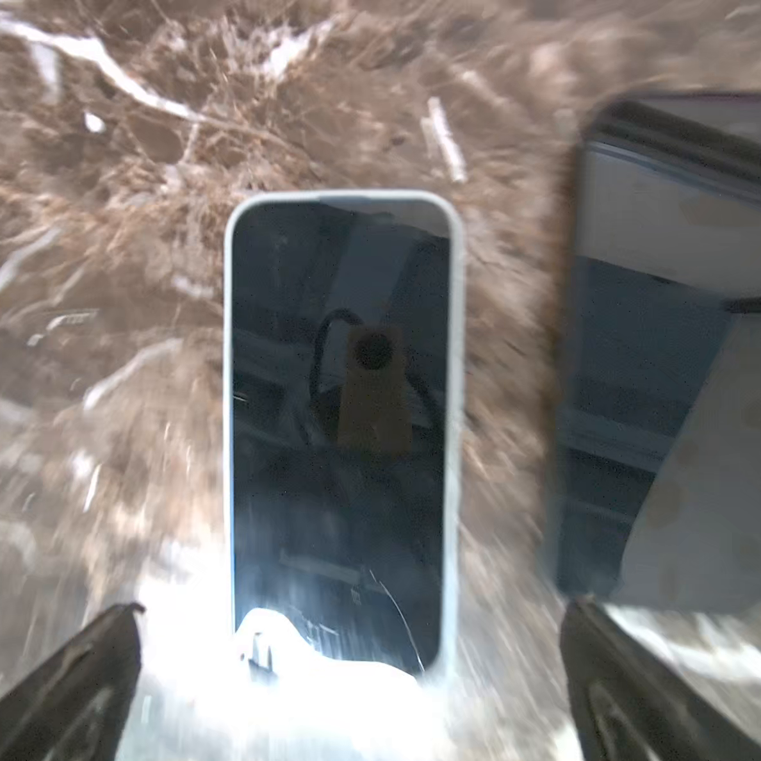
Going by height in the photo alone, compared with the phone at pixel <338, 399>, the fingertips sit lower.
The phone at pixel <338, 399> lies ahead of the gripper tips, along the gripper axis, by 70 mm.
